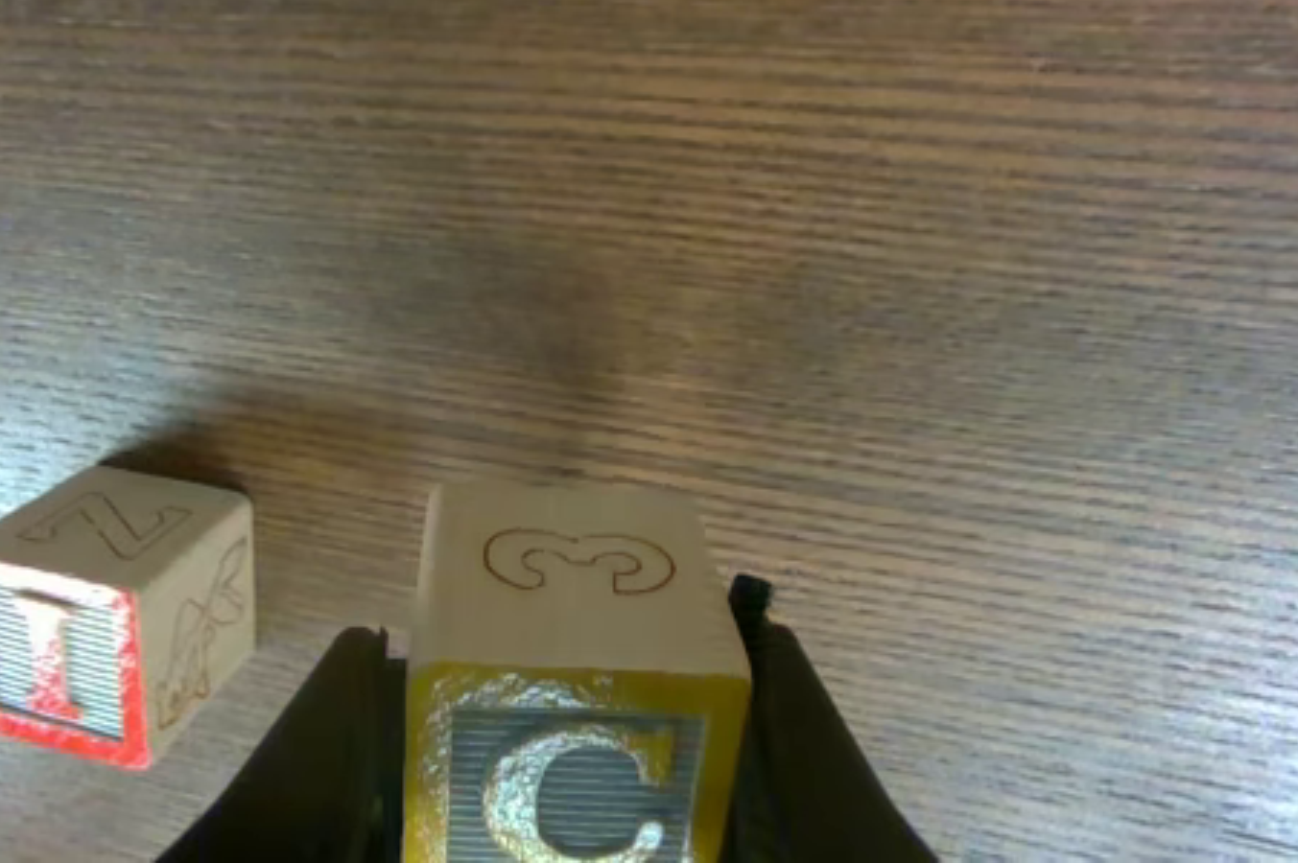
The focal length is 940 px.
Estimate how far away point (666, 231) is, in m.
0.122
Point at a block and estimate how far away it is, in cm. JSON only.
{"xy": [102, 585], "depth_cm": 12.2}
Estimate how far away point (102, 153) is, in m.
0.139
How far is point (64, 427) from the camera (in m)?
0.154
